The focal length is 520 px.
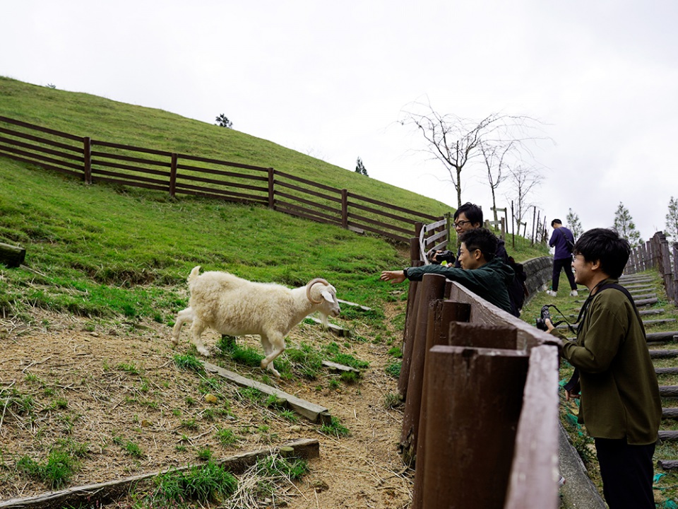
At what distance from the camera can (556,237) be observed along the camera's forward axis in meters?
12.2

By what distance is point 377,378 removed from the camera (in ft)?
22.1

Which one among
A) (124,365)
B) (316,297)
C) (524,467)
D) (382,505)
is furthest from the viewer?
(316,297)

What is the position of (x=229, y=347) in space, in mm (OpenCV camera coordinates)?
(-1361, 1158, 6449)

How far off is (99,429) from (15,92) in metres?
30.8

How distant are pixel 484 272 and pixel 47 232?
354 inches

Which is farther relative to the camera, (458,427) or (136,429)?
(136,429)

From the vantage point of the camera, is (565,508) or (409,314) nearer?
(565,508)

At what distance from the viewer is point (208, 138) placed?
3089 centimetres

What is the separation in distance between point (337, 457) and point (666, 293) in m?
10.5

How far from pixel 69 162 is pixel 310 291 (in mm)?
15183

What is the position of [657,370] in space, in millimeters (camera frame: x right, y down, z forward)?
(4245, 1541, 6898)

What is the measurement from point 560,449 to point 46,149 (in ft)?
58.4

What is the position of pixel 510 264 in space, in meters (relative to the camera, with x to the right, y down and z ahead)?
(1.53, 0.09, 4.61)

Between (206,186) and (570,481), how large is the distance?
18.4 m

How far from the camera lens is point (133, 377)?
15.2ft

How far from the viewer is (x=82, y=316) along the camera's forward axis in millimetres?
5855

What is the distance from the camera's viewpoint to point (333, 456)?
4.38 m

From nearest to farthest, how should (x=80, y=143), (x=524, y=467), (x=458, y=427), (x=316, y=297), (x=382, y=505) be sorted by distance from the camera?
(x=524, y=467) → (x=458, y=427) → (x=382, y=505) → (x=316, y=297) → (x=80, y=143)

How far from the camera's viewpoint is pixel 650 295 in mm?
12031

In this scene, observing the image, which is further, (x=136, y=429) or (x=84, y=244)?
(x=84, y=244)

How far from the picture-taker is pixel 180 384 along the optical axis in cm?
480

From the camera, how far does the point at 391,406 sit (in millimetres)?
5695
